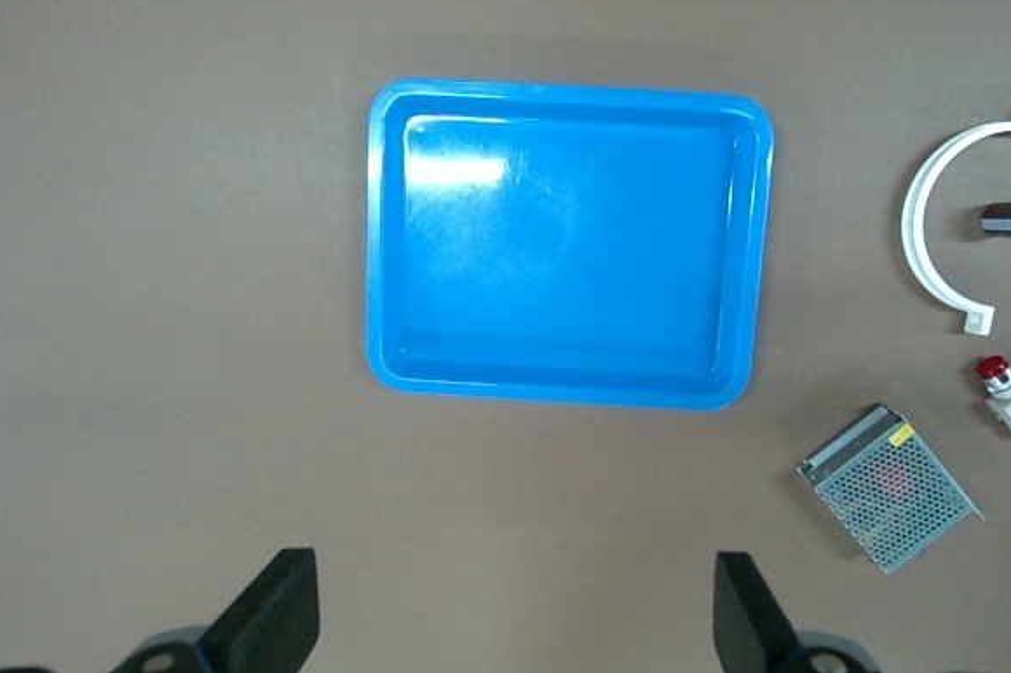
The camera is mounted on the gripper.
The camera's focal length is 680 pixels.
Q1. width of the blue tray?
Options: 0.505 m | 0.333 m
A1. 0.333 m

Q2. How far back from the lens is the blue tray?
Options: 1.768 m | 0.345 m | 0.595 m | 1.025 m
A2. 0.595 m

